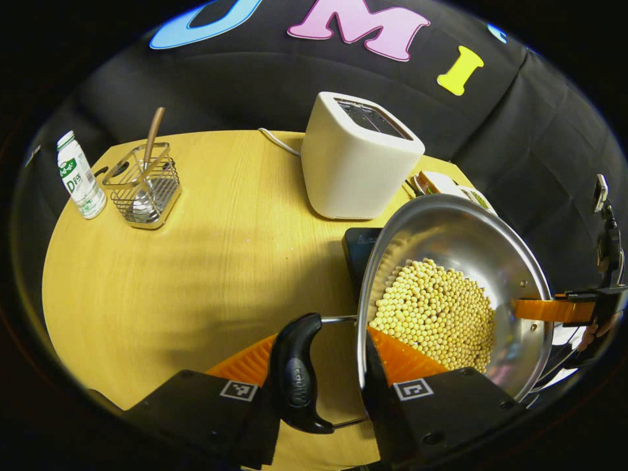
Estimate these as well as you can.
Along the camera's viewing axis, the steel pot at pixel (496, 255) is 8 in out.
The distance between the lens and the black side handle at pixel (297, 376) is 3 in.
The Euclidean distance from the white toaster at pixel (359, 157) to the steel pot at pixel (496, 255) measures 9 in.
